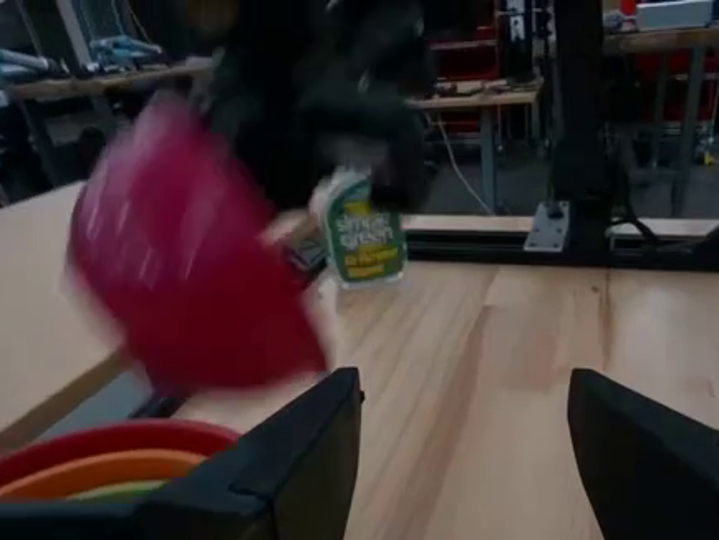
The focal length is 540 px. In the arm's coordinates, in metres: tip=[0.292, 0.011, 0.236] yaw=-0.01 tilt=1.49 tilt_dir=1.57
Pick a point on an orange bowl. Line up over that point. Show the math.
Orange bowl: at (90, 472)
Spot straight below the gripper: below the image
Error right in the image ≈ -0.222 m
Error up in the image ≈ 0.152 m
Image right, in the arm's axes = (cos(yaw), sin(yaw)) = (cos(-0.01), sin(-0.01)) = (1.000, -0.010)
Image up, in the arm's axes = (-sin(yaw), cos(yaw)) = (0.010, 1.000)
Move = error right × image right + error up × image up = -0.222 × (1.000, -0.010) + 0.152 × (0.010, 1.000) = (-0.220, 0.154) m
Target = tip + move = (0.292, 0.011) + (-0.220, 0.154) = (0.072, 0.165) m
Distance to move = √((-0.220)² + 0.154²) = 0.269 m
Lined up before the move (within 0.02 m)? 0.269 ≥ 0.02, so no
